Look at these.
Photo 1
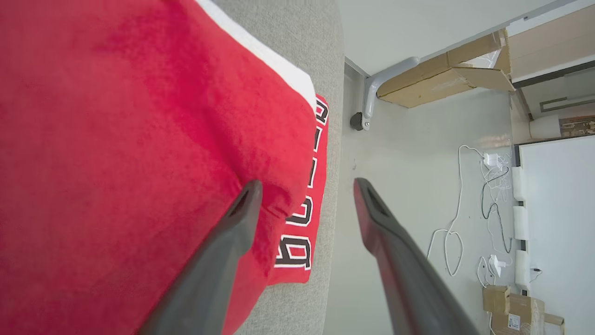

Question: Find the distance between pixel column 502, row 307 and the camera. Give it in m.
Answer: 1.42 m

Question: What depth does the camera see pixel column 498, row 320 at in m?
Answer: 1.44 m

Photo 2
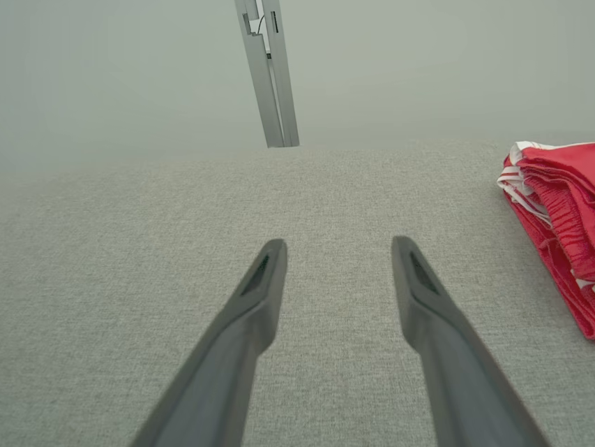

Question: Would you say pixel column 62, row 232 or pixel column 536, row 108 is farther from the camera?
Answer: pixel column 536, row 108

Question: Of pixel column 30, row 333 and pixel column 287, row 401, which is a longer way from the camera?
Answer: pixel column 30, row 333

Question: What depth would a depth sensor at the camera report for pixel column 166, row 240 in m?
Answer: 0.31 m

